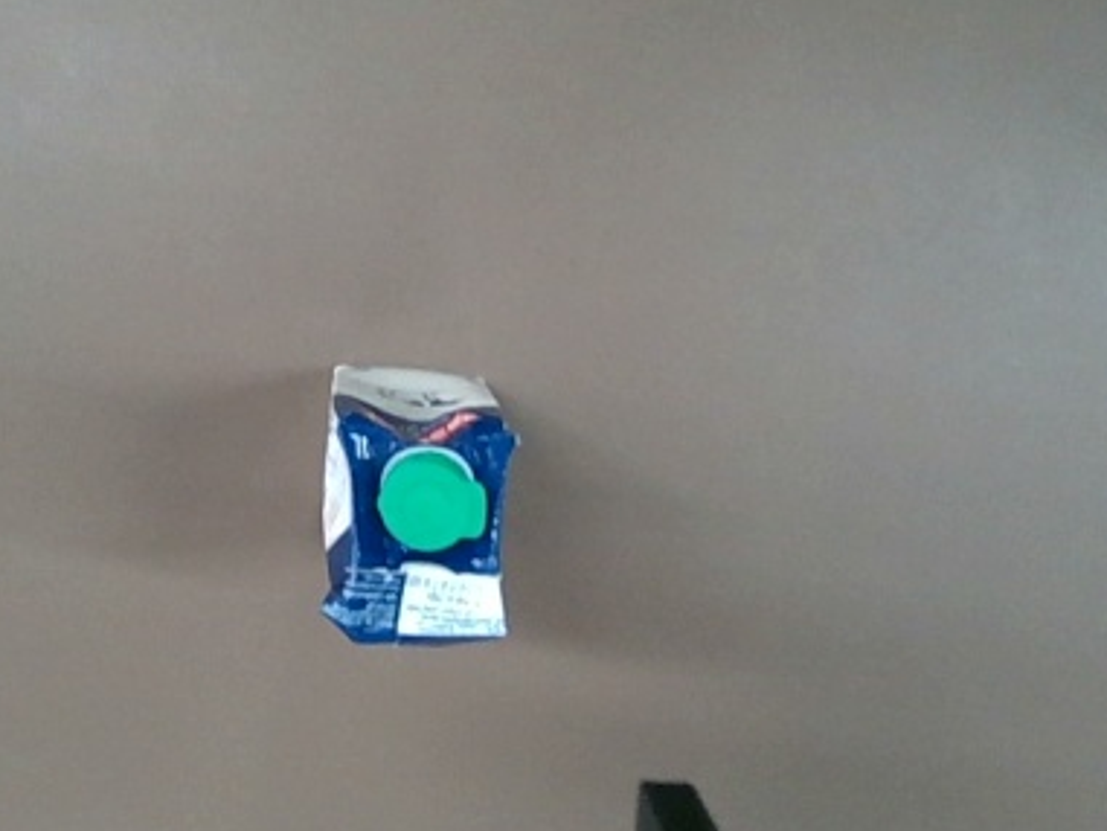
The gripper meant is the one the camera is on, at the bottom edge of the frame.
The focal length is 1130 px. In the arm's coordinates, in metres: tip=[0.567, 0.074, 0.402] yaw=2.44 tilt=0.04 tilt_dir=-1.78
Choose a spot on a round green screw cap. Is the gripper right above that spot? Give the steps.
Round green screw cap: at (431, 504)
Going straight down, the gripper lands at: (363, 525)
Gap right in the image ≈ 0.023 m
Gap up in the image ≈ 0.007 m
Image right, in the arm's axes = (cos(yaw), sin(yaw)) = (cos(2.44), sin(2.44)) = (-0.764, 0.645)
Image up, in the arm's axes = (-sin(yaw), cos(yaw)) = (-0.645, -0.764)
Move = gap right * image right + gap up * image up = 0.023 * (-0.764, 0.645) + 0.007 * (-0.645, -0.764) = (-0.022, 0.009) m
New position = tip + move = (0.567, 0.074) + (-0.022, 0.009) = (0.545, 0.083) m
Length of the move = sqrt((-0.022)^2 + 0.009^2) = 0.024 m
Lined up (within 0.02 m)? 0.024 >= 0.02, so no
